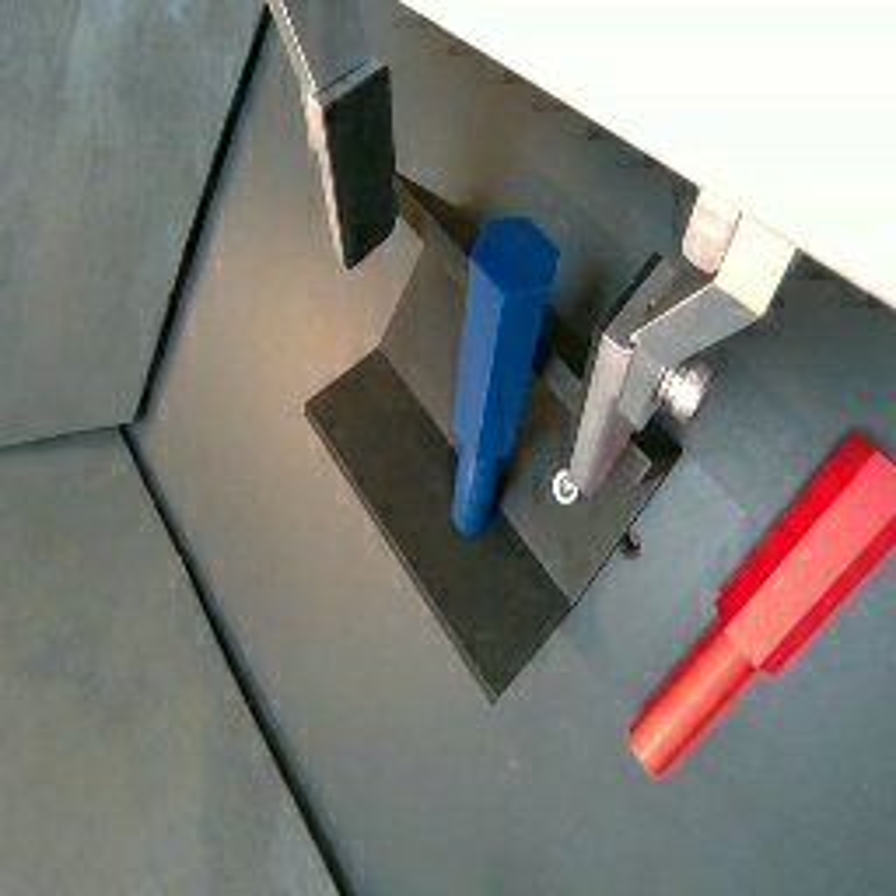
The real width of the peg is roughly 0.8 inches.
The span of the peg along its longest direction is 3.9 inches.
